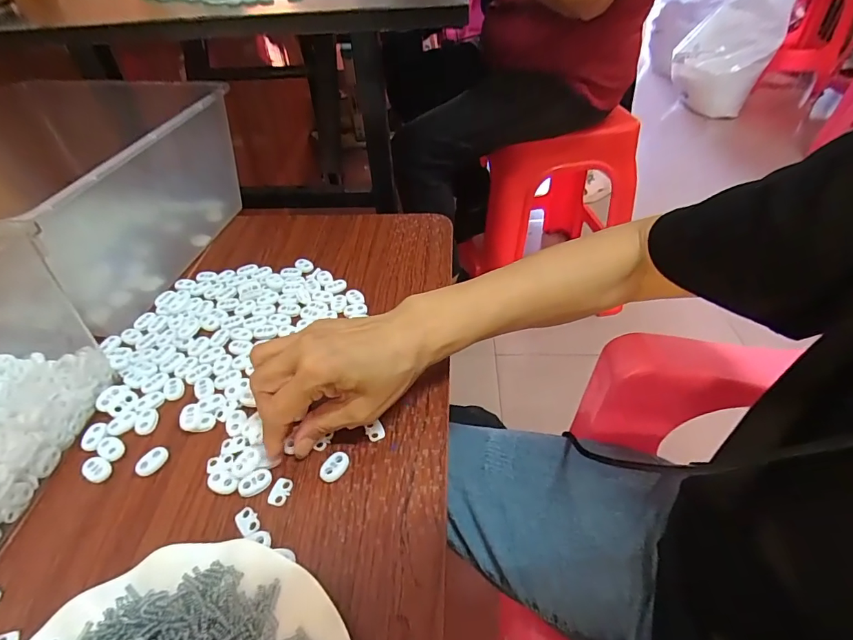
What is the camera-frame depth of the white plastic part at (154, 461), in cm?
32.2
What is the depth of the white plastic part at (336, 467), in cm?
31.2
